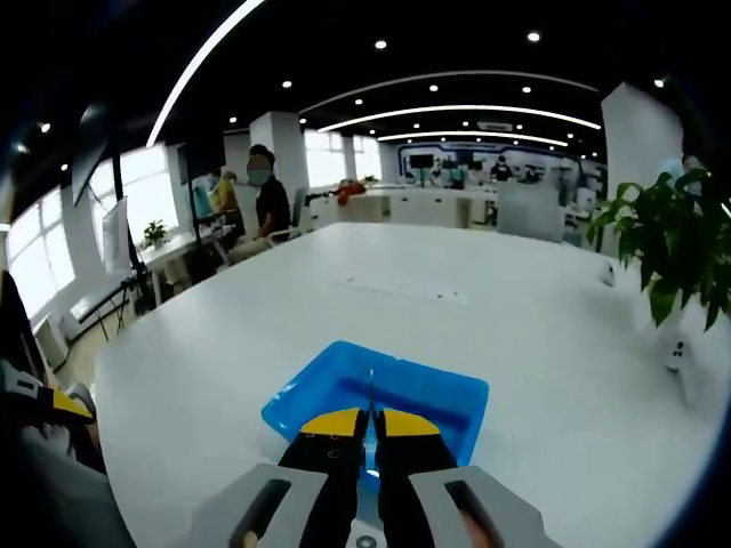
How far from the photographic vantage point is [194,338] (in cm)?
36.7

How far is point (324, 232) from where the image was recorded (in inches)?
39.34

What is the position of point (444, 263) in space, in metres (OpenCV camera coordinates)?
(0.189, -0.072, 0.578)

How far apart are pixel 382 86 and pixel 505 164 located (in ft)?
11.066

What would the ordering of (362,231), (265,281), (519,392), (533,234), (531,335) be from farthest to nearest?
(533,234), (362,231), (265,281), (531,335), (519,392)

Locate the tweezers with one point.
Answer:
[370, 395]

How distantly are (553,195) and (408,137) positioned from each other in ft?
17.535

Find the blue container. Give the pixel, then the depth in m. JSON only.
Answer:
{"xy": [303, 407], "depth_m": 0.217}

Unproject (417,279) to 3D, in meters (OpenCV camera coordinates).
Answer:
(0.103, -0.027, 0.506)

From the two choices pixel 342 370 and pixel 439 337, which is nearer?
pixel 342 370

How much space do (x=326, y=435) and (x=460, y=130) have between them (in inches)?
246.53

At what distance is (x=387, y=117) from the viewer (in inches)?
175.55

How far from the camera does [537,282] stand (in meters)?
0.445

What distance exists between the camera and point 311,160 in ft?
15.643

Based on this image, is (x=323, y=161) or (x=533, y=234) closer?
(x=533, y=234)

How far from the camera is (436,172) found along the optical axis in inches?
199.06

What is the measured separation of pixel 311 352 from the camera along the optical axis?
1.065ft

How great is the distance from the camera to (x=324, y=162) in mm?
5026

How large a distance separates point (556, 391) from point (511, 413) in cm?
7.5
